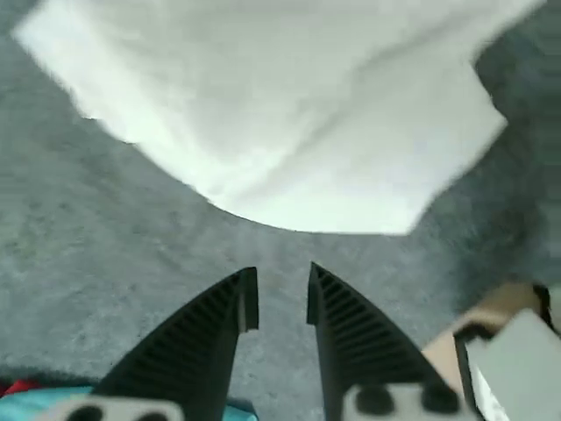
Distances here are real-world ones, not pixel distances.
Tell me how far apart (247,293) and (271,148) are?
3.80 inches

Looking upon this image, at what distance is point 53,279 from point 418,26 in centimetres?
23.4

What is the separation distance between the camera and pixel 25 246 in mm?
223

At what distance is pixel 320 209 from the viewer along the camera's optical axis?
0.210 m

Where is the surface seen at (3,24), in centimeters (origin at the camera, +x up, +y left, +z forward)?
(8.8, 12.9, 18.4)

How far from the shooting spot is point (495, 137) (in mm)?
194

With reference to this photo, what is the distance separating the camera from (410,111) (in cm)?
19.1

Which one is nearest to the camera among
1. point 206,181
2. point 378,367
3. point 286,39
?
point 378,367

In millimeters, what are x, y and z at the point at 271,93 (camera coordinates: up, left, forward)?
(57, 4, 190)

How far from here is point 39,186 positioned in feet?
0.689

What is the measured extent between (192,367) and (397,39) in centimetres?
16.1

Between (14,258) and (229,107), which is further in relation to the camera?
(14,258)

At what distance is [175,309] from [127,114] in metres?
0.113

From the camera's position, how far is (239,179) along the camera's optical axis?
0.674ft

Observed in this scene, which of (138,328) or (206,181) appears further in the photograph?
(138,328)

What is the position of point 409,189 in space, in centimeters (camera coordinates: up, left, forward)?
(1.1, -6.8, 20.5)

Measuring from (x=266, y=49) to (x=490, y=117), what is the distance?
0.368 ft

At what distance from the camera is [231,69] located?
18.7 cm

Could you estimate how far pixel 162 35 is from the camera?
0.601 ft

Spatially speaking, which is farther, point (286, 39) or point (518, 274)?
point (518, 274)

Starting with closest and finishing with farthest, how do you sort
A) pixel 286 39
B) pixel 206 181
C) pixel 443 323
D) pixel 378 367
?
pixel 378 367, pixel 286 39, pixel 206 181, pixel 443 323

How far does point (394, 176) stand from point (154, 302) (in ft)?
0.502

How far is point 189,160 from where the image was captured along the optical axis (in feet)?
0.665
